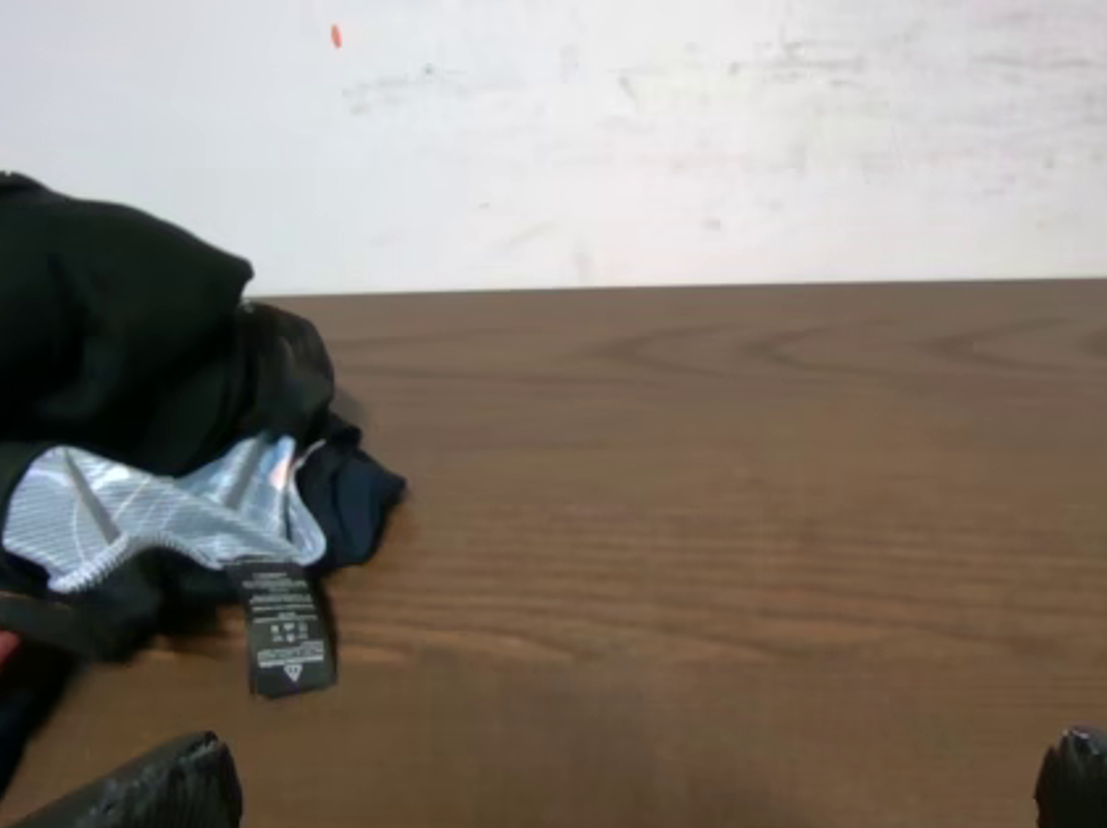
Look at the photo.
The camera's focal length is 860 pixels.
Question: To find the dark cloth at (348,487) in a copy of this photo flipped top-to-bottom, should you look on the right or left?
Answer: left

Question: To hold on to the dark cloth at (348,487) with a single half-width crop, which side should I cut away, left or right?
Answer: right

